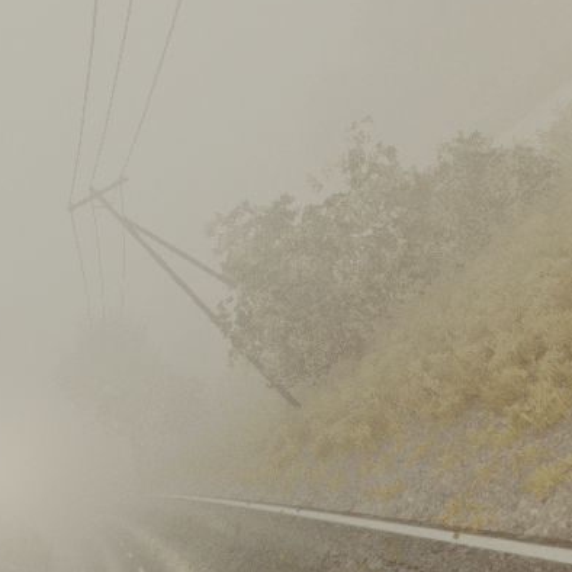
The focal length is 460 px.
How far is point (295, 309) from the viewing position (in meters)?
16.8

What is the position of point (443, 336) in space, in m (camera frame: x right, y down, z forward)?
(4.26, 1.46, 12.88)

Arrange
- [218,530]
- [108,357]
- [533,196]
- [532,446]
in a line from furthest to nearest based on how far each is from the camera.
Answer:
[108,357]
[533,196]
[218,530]
[532,446]

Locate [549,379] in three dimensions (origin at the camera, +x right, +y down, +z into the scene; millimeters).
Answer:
(4019, 1488, 7249)

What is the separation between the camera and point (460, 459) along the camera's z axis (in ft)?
24.8

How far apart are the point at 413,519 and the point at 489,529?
5.21 ft

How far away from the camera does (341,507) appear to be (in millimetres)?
9259

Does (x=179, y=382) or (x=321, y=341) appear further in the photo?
(x=179, y=382)

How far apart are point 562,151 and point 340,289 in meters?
8.18

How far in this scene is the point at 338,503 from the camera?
31.3ft

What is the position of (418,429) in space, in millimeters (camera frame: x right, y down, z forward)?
(2783, 3060, 9631)

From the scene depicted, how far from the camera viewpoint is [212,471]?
73.8ft

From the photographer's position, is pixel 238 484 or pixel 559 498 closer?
pixel 559 498

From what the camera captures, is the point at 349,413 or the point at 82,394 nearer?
the point at 349,413

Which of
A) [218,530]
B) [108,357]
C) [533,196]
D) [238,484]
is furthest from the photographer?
[108,357]

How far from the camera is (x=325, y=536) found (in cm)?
847

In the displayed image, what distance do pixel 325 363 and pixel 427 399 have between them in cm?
626
